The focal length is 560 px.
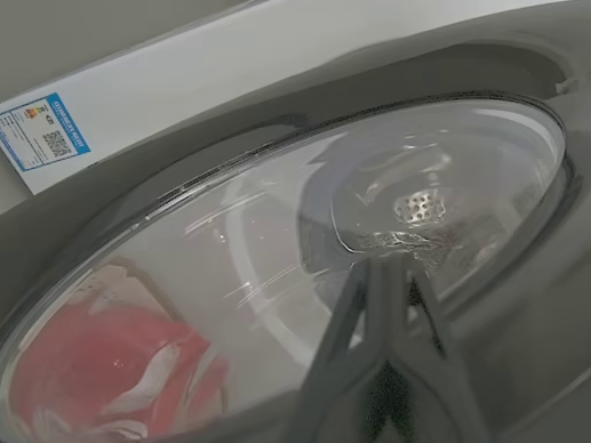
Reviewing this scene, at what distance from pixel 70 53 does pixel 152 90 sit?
27.4 centimetres

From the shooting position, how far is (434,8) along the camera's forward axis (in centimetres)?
39.8

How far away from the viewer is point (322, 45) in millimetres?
451

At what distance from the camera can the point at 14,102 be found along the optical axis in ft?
2.038

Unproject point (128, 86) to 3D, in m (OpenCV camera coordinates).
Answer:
(-0.153, -0.126, 0.549)

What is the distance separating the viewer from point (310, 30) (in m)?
0.450

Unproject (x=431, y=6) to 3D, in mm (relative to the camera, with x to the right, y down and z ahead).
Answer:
(100, -160, 398)

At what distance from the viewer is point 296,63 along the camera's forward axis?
46.7cm

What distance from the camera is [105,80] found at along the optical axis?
1.823 feet

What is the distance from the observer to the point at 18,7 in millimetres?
719

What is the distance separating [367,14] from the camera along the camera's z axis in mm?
424

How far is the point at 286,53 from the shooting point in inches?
18.37

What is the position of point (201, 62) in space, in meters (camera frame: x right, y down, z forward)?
(-0.080, -0.139, 0.503)
